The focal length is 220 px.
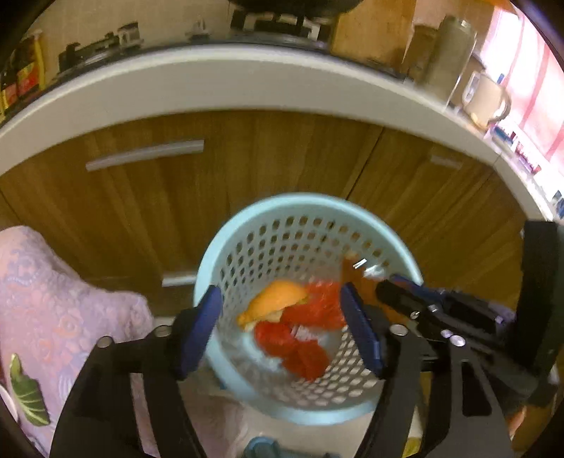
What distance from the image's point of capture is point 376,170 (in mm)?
316

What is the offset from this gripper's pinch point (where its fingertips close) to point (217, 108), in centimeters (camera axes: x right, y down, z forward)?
(-5.9, -14.9, 3.8)

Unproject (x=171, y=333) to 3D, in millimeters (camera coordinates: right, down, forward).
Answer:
(-46, 42, 75)

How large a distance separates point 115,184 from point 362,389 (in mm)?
378

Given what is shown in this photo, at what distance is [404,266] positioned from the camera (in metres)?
0.26

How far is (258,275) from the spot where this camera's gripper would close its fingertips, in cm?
24.5

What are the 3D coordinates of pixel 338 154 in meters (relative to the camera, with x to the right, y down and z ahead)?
(0.076, -0.106, 0.271)

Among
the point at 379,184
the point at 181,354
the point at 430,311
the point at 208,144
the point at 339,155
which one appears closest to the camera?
the point at 181,354

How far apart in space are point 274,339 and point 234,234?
0.22 m

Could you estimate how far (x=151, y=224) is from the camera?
284 millimetres

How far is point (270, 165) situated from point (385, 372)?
247mm

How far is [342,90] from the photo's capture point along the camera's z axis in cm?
17.7

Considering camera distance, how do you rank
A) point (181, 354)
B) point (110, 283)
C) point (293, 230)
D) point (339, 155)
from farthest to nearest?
point (110, 283) → point (293, 230) → point (339, 155) → point (181, 354)

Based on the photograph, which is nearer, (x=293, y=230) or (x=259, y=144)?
(x=259, y=144)

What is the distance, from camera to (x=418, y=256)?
2.453 ft

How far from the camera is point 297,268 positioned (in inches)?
15.61

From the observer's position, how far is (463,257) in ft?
1.80

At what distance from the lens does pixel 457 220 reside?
0.55 metres

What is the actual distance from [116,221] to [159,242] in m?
0.09

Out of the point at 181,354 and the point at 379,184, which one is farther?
the point at 379,184

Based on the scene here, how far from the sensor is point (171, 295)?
1.638ft

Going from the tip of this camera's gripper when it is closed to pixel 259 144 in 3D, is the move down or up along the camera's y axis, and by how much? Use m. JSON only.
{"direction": "up", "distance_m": 0.135}

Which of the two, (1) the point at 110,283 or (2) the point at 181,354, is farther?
(1) the point at 110,283

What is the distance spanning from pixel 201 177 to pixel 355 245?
238mm

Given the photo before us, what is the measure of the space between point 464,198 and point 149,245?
81.6 centimetres

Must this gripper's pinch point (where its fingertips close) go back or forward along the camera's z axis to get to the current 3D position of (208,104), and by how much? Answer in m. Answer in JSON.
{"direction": "forward", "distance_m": 0.030}

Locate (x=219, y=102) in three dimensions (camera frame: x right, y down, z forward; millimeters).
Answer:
(-56, -116, 162)
